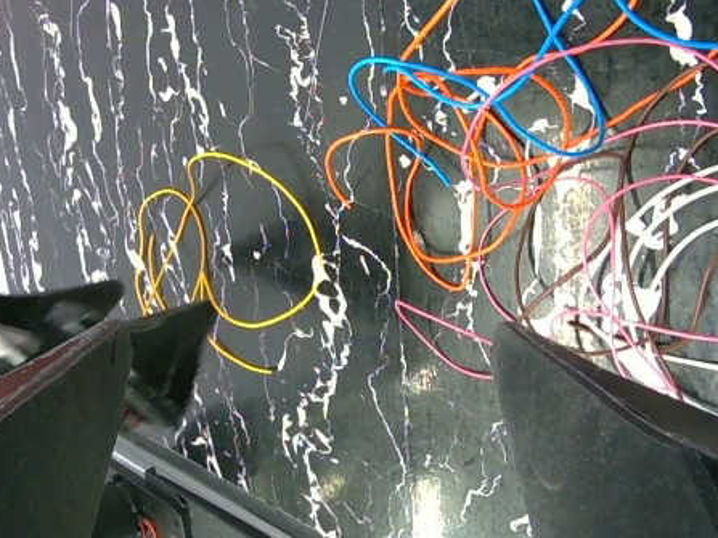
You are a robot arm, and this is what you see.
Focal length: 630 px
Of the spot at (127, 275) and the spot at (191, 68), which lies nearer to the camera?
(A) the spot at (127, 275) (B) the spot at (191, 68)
(B)
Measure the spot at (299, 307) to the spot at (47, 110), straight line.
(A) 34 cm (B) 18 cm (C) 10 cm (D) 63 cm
(A)
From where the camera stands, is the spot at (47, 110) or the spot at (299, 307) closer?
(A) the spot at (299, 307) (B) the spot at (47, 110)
(A)
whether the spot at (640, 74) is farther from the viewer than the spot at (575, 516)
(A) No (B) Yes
(B)
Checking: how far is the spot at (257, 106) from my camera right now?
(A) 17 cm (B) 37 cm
(B)
